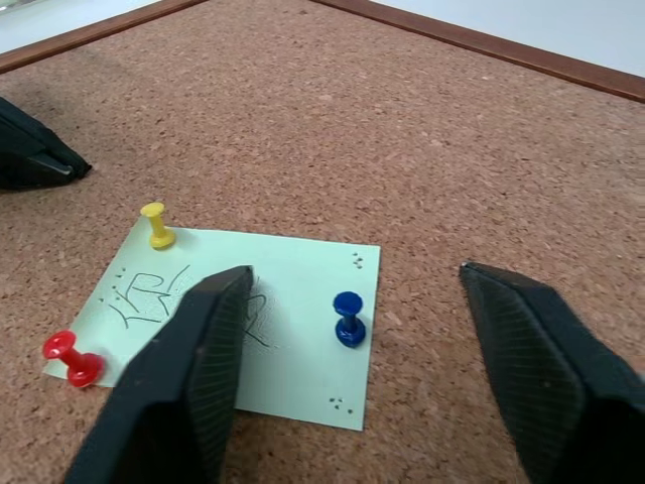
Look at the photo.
Q1. Depth estimate for pixel [355, 425], please. Give it in centimeters.
A1. Its depth is about 8.4 cm.

Q2. How far is pixel [521, 69] beyond pixel [104, 184] as seen from the camera? Give it in centimeters.
A2. By about 4.4 cm.

Q3. Depth of pixel [360, 79] minus depth of pixel [79, 419]? Give it in centimeters.
A3. Pixel [360, 79] is 9.4 cm farther back.

Q4. distance from camera to pixel [537, 315]? Give it in centimeters.
A4. Approximately 7.4 cm.

Q5. what is distance between pixel [537, 315] and pixel [327, 371]
Give it in centimeters.
A5. That's roughly 4.6 cm.

Q6. distance camera pixel [327, 371]
Give it in centimeters.
A6. Approximately 9.2 cm.

